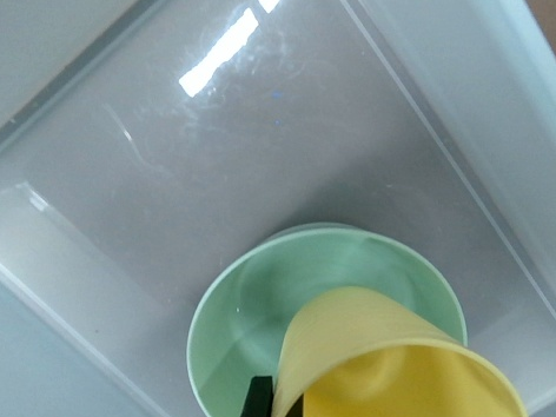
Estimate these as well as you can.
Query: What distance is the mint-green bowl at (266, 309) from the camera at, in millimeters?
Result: 220
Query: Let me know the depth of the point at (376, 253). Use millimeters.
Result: 219
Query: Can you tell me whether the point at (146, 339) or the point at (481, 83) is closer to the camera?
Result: point at (481, 83)
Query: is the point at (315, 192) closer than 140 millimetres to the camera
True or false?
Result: False
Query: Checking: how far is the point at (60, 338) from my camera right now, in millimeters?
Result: 242
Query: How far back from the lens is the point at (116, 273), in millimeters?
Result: 233
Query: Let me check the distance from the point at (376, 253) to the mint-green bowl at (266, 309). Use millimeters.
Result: 60
